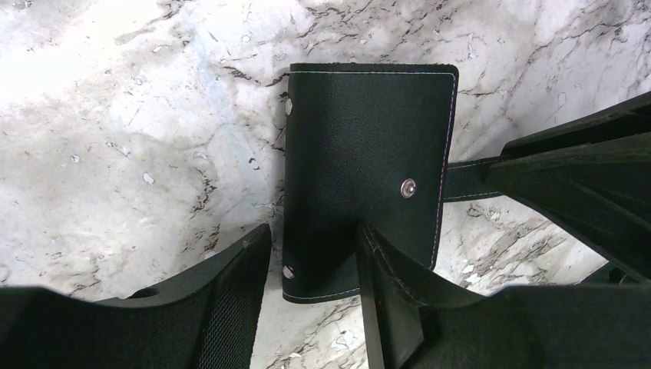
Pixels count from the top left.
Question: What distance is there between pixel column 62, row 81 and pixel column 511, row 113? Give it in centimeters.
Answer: about 20.6 centimeters

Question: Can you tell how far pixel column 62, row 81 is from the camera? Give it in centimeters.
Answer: about 10.8 centimeters

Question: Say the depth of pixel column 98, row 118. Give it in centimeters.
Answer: about 11.5 centimeters

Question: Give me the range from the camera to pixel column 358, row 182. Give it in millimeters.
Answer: about 141 millimeters

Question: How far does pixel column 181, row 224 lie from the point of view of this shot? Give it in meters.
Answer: about 0.137 meters

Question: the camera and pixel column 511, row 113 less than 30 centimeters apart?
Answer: yes

